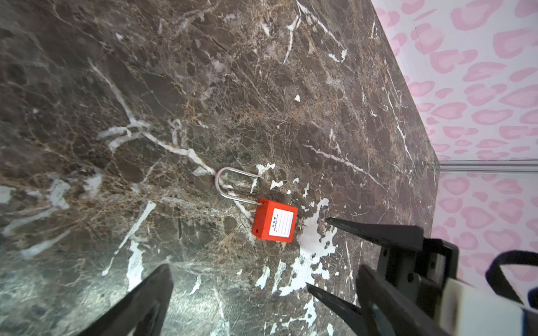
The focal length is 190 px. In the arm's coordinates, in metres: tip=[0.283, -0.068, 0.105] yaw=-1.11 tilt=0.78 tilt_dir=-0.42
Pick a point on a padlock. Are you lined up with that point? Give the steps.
Padlock: pixel (275, 217)
Spot straight below the gripper: (194, 227)
Offset right in the image ≈ 0.080 m
Offset up in the image ≈ 0.000 m
Image right, in the arm's axes = (cos(yaw), sin(yaw)) = (cos(-1.11), sin(-1.11)) = (0.445, -0.896)
Image up, in the arm's axes = (-sin(yaw), cos(yaw)) = (0.896, 0.445)
Move = offset right * image right + offset up * image up = 0.080 * (0.445, -0.896) + 0.000 * (0.896, 0.445) = (0.036, -0.072) m
New position = tip + move = (0.283, -0.068) + (0.036, -0.072) = (0.319, -0.140) m
Length of the move = sqrt(0.036^2 + (-0.072)^2) = 0.080 m
Lined up (within 0.02 m)? 0.080 >= 0.02, so no
